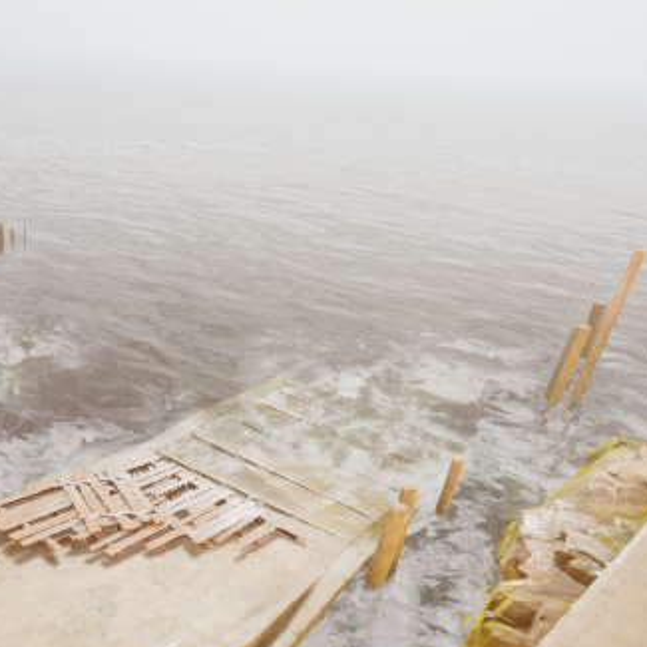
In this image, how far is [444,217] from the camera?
189 feet

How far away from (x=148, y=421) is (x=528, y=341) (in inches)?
745

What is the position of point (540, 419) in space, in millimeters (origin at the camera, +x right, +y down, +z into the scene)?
(7292, 3496, 23316)

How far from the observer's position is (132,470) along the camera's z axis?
1500 cm

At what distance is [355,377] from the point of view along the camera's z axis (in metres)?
23.7

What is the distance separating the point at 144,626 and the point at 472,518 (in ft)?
34.5

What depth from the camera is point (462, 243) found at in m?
49.1

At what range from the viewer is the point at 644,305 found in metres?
39.1

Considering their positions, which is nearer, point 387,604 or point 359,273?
point 387,604

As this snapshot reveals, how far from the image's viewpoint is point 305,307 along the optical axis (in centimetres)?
3256

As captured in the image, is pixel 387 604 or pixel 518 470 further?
pixel 518 470

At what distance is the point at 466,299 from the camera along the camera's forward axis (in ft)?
120

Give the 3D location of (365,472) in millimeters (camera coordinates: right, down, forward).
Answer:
(1092, 4123, 17335)

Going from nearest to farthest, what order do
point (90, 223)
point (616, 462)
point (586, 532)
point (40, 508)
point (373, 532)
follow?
point (40, 508), point (586, 532), point (373, 532), point (616, 462), point (90, 223)

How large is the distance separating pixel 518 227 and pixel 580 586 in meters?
46.8

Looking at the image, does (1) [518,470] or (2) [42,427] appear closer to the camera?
(2) [42,427]

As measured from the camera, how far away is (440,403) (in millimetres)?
22760

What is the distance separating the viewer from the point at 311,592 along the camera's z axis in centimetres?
1216

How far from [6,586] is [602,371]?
84.4ft

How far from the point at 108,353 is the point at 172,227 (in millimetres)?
22092

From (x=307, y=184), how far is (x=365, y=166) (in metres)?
17.8

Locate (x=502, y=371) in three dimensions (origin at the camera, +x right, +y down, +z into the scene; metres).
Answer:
(7.12, 2.21, 27.83)

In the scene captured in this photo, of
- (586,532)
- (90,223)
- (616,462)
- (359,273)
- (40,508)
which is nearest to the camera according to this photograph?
(40,508)
